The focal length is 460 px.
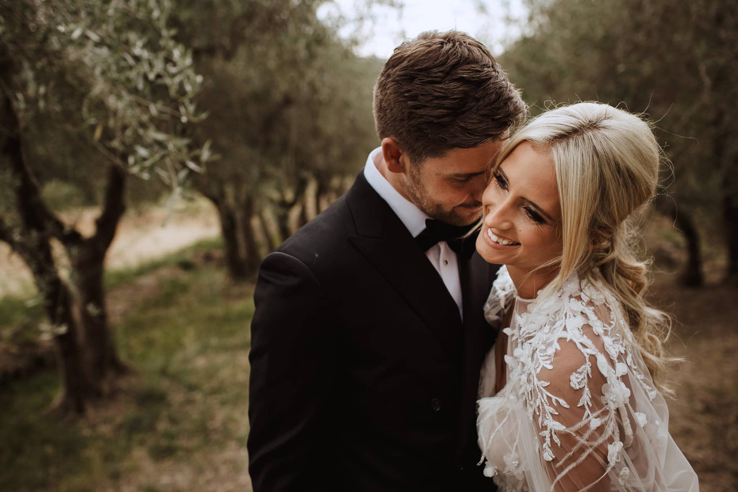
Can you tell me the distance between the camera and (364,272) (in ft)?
6.06

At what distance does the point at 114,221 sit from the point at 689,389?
8.42m

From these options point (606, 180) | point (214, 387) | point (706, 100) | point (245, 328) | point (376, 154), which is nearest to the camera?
point (606, 180)

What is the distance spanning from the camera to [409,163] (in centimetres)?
195

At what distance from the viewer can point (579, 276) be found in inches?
71.1

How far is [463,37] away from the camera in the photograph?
1839mm

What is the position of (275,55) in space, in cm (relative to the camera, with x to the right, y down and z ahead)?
(-138, -282, 686)

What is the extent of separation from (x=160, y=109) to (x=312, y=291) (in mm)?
1732

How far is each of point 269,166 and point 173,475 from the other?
19.0 feet

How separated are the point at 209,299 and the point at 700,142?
11280mm

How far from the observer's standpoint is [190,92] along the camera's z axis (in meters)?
2.56

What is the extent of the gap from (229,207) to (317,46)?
5.62 meters

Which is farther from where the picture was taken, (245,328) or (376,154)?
(245,328)

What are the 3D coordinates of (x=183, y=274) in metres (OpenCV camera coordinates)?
(-6.11, 0.94, 15.27)

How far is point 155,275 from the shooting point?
14.9 m

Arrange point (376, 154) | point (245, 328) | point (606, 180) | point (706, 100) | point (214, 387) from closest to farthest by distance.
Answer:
point (606, 180) < point (376, 154) < point (706, 100) < point (214, 387) < point (245, 328)

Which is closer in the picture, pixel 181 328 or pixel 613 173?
pixel 613 173

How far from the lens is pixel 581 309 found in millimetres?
1660

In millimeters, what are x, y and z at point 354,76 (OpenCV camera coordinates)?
(-341, -4052, 11078)

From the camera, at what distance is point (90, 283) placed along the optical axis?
6.72 meters

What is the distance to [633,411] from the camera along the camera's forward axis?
165 centimetres

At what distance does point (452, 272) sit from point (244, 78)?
254 inches

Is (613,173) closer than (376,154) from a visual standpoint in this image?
Yes
